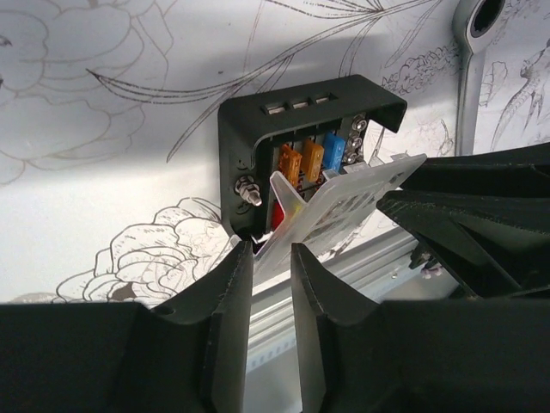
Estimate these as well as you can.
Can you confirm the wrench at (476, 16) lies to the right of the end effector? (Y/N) Y
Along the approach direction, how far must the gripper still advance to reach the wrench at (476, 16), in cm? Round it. around 12 centimeters
